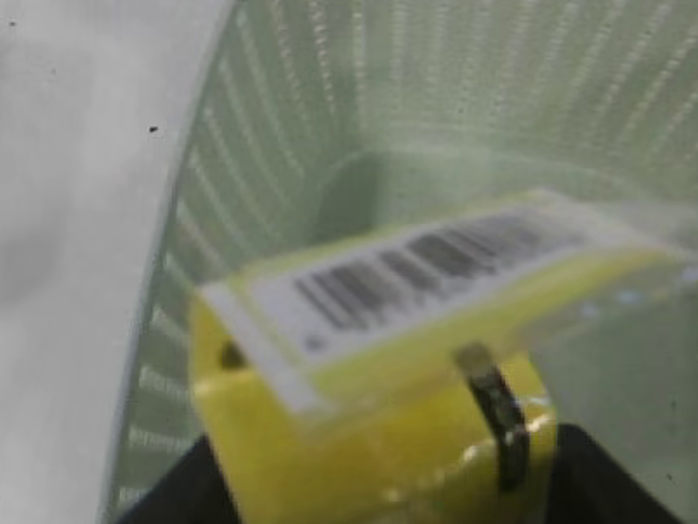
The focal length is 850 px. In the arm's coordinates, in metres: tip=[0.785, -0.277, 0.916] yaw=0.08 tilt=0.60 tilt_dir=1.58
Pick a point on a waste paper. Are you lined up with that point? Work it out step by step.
Waste paper: at (374, 412)
Where the gripper would land if lowered vertically: (383, 453)
Error right in the picture ≈ -0.003 m
Error up in the picture ≈ 0.005 m
Picture right, in the arm's axes = (cos(yaw), sin(yaw)) = (cos(0.08), sin(0.08)) = (0.997, 0.080)
Picture up, in the arm's axes = (-sin(yaw), cos(yaw)) = (-0.080, 0.997)
Move = error right × picture right + error up × picture up = -0.003 × (0.997, 0.080) + 0.005 × (-0.080, 0.997) = (-0.003, 0.005) m
Goal = tip + move = (0.785, -0.277) + (-0.003, 0.005) = (0.782, -0.272) m
Distance to move = √((-0.003)² + 0.005²) = 0.006 m
Lined up (within 0.02 m)? 0.006 < 0.02, so yes
